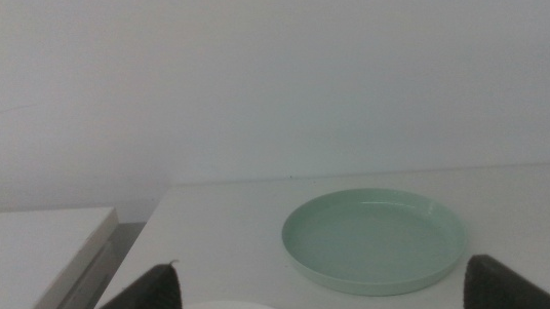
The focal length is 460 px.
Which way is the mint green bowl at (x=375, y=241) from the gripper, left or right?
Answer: right
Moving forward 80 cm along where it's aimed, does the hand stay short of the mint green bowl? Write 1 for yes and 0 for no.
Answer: 0
